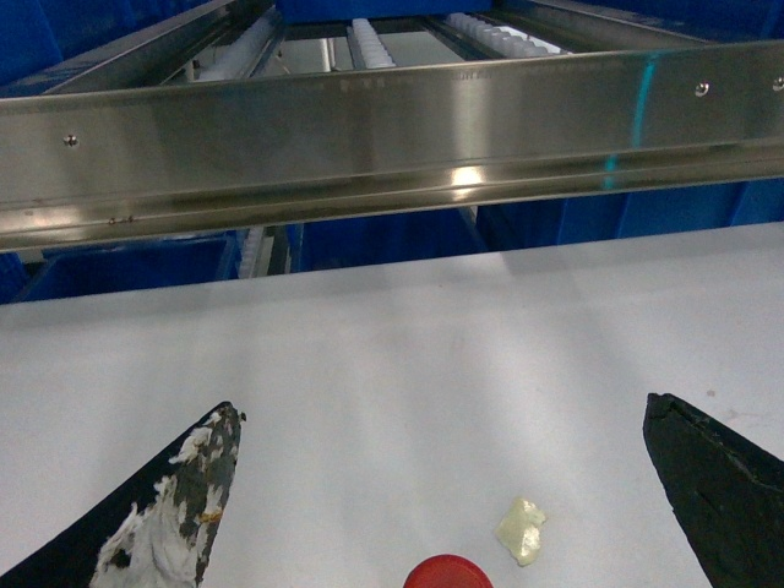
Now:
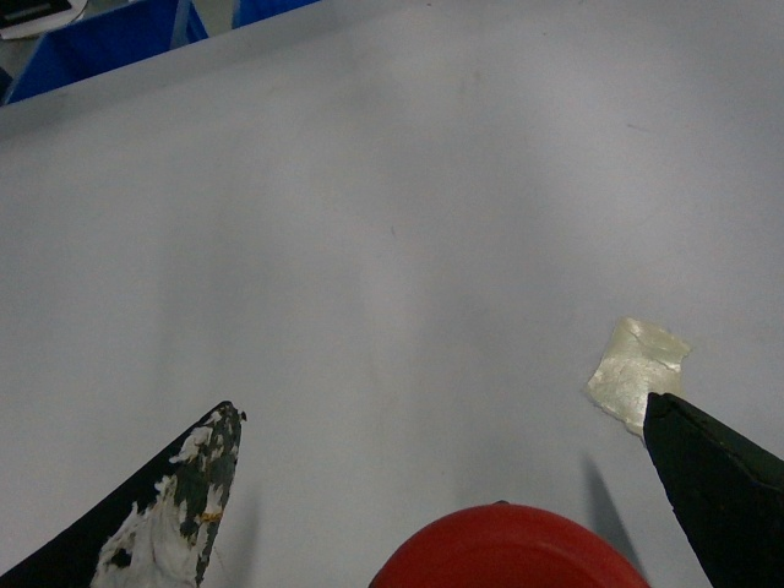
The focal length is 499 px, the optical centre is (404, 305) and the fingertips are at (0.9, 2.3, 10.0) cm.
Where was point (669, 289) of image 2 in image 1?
[542, 485]
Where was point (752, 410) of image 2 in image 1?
[574, 562]
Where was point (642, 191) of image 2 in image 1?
[538, 428]
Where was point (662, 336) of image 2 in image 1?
[535, 509]
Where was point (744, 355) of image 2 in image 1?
[570, 527]
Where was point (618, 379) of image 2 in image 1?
[511, 529]
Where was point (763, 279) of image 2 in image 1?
[587, 488]
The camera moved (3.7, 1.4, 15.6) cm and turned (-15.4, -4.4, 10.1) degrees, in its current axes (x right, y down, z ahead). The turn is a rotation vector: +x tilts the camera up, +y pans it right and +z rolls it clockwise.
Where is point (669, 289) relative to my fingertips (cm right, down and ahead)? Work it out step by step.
In image 1: (542, 485)
Lens distortion: small
Corrected for the turn = (542, 485) rotated by (15.4, 4.4, -10.1) degrees = (593, 318)
Shift in x = 593 - 669 = -76 px
Pixels from centre = 593 - 404 = 189 px
Depth = (focal length * move right - pixels from centre * move ahead) / shift = (499 * 3.7 - 189 * 15.6) / (-76) = (1846.3 - 2948.4) / (-76) = -1102.1 / (-76) = 14.5 cm
Right of the camera = (x - centre x) * depth / focal length = (669 - 404) * 14.5 / 499 = 7.7 cm
Down from the camera = (y - centre y) * depth / focal length = (289 - 305) * 14.5 / 499 = -0.5 cm
From the fingertips = (right, down, depth) - fingertips = (7.7, -0.5, 14.5) - (0.9, 2.3, 10.0) = (6.8, -2.8, 4.5) cm
If I closed now, would that point be between the fingertips? no
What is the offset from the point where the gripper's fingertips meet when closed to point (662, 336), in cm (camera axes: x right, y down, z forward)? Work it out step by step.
In image 1: (535, 509)
Lens distortion: small
Corrected for the turn = (535, 509) rotated by (15.4, 4.4, -10.1) degrees = (588, 341)
Shift in x = 588 - 662 = -74 px
Pixels from centre = 588 - 404 = 184 px
Depth = (focal length * move right - pixels from centre * move ahead) / shift = (499 * 3.7 - 184 * 15.6) / (-74) = (1846.3 - 2870.4) / (-74) = -1024.1 / (-74) = 13.8 cm
Right of the camera = (x - centre x) * depth / focal length = (662 - 404) * 13.8 / 499 = 7.1 cm
Down from the camera = (y - centre y) * depth / focal length = (336 - 305) * 13.8 / 499 = 0.9 cm
From the fingertips = (right, down, depth) - fingertips = (7.1, 0.9, 13.8) - (0.9, 2.3, 10.0) = (6.2, -1.4, 3.8) cm
If I closed now, would that point be between the fingertips? no
